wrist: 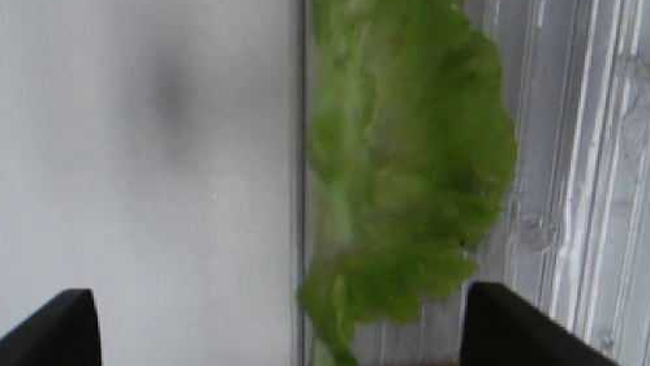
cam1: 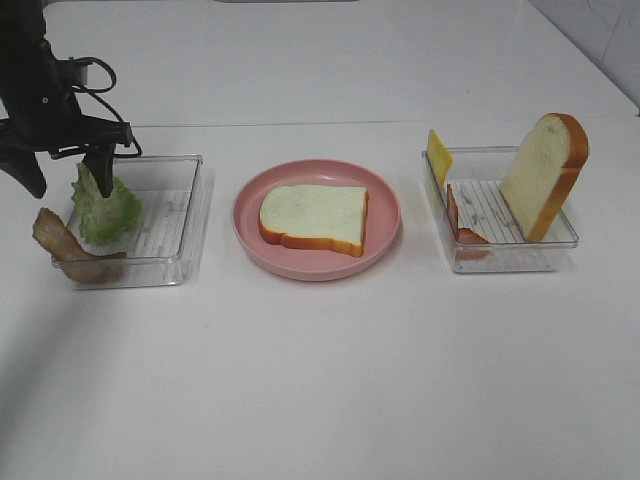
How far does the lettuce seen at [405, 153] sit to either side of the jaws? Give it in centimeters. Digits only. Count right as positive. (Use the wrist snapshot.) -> 3.4
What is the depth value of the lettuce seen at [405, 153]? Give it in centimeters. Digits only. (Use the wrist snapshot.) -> 16.9
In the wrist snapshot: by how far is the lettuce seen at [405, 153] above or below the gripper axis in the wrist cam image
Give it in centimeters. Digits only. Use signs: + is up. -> 1.5
